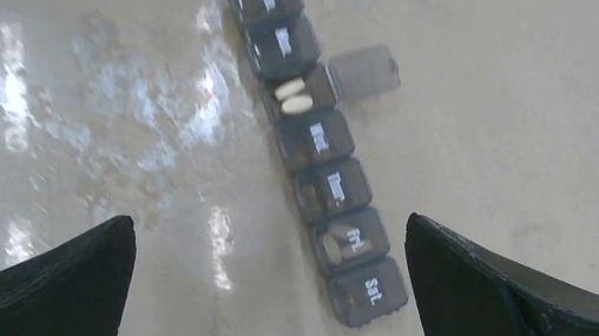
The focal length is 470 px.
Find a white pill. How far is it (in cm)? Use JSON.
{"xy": [296, 104], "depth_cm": 26.8}
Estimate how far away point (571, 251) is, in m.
0.301
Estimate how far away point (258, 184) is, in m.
0.263
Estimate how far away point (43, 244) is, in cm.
23.4
